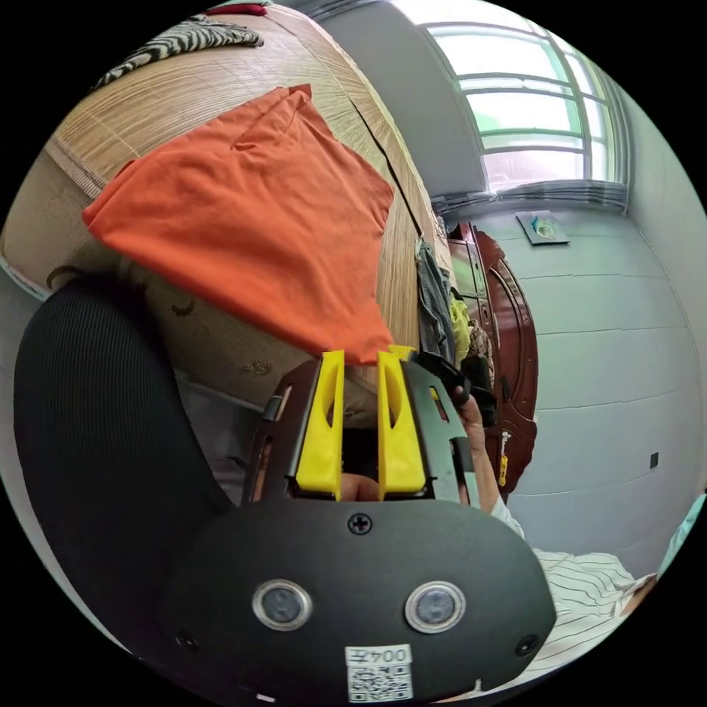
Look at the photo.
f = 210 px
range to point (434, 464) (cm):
6.4
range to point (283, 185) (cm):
17.0
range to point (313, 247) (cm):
19.7
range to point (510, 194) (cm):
158.5
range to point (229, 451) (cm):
63.1
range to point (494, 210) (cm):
183.9
